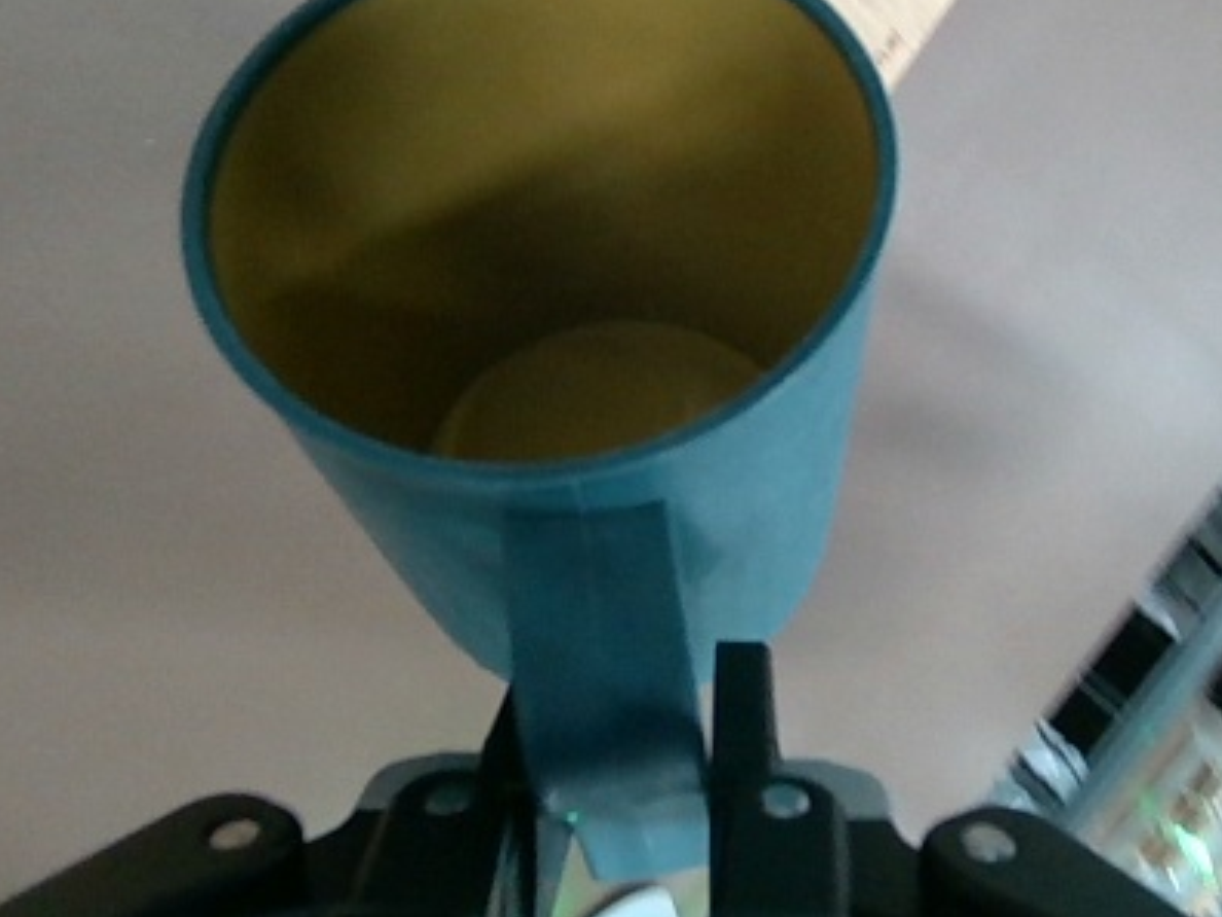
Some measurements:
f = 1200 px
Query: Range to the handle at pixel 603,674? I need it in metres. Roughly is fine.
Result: 0.11 metres from the camera.
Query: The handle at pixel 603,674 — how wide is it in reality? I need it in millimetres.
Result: I'd put it at 17 millimetres.
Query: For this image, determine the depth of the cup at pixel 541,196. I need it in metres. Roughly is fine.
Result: Depth: 0.18 metres.
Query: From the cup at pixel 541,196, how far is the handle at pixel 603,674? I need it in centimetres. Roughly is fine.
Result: I get 9 centimetres.
